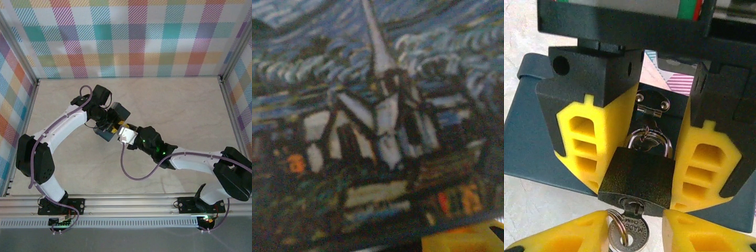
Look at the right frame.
What tool-frame translation puts the tip on the padlock at (636, 177) (cm)? Count left and down and forward as positive. Answer: [0.0, -1.3, 1.4]
